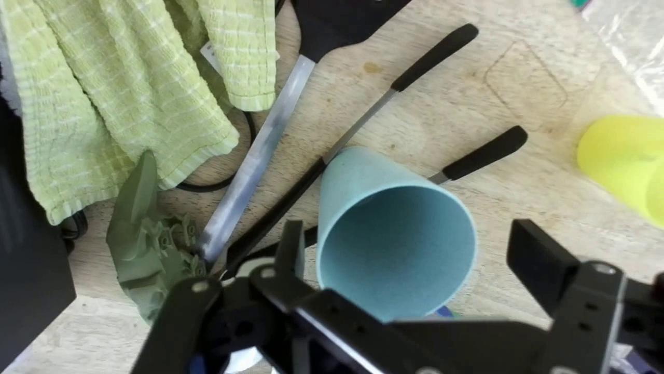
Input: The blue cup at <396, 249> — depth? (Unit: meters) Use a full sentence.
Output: The blue cup at <396, 249> is at a depth of 0.261 m.
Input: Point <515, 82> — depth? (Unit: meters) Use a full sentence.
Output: Point <515, 82> is at a depth of 0.304 m.
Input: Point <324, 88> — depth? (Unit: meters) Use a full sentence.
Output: Point <324, 88> is at a depth of 0.289 m.
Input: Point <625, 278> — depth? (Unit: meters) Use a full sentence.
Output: Point <625, 278> is at a depth of 0.112 m.
